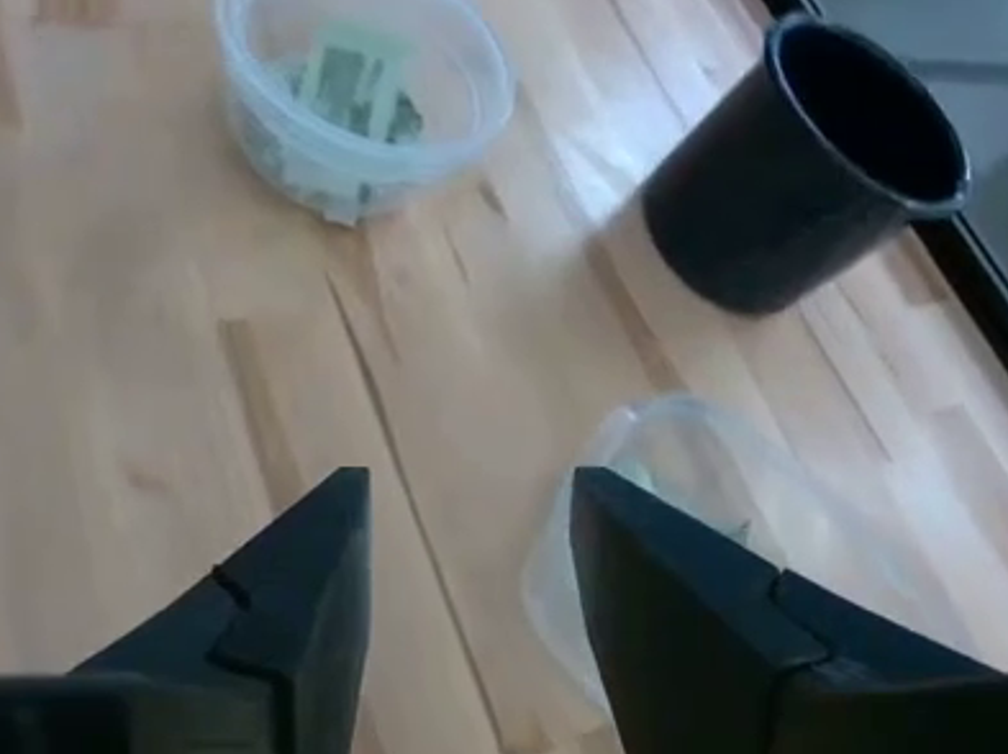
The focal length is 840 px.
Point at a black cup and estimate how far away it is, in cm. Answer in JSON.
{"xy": [801, 162], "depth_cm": 30.3}
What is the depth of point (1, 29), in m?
0.288
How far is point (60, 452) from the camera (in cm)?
23.0
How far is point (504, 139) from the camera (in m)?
0.364
